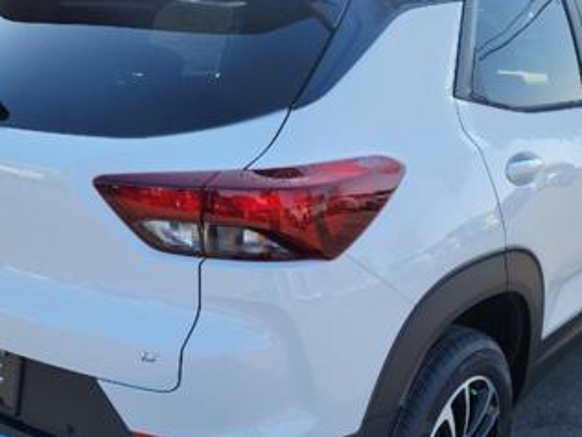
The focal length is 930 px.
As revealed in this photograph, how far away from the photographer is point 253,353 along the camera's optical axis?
79.7 inches

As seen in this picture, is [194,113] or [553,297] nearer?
[194,113]

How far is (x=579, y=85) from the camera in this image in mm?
3328

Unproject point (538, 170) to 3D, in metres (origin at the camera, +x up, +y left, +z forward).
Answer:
(0.14, -0.75, 2.85)

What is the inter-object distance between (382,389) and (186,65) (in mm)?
927

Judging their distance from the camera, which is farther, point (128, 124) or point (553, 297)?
point (553, 297)

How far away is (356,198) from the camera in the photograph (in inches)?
84.0

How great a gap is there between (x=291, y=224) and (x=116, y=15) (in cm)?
88

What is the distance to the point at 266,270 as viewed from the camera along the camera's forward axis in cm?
202

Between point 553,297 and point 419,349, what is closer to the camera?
point 419,349

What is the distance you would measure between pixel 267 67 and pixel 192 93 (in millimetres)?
190

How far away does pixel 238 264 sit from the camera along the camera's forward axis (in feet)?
6.65

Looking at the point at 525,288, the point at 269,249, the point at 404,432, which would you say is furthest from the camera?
the point at 525,288

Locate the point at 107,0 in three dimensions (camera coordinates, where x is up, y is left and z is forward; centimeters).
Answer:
(58, 49, 256)

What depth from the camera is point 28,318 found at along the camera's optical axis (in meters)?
2.23

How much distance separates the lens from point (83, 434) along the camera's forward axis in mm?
2222

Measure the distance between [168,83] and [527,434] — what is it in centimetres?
221

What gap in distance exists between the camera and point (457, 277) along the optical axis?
8.07ft

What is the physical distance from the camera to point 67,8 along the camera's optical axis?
264 centimetres

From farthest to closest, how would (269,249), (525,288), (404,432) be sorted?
(525,288)
(404,432)
(269,249)

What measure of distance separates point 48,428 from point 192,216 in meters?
0.70

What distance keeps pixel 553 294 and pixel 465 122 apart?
0.90 meters

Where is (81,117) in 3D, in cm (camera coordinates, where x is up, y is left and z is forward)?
(25, 51, 230)
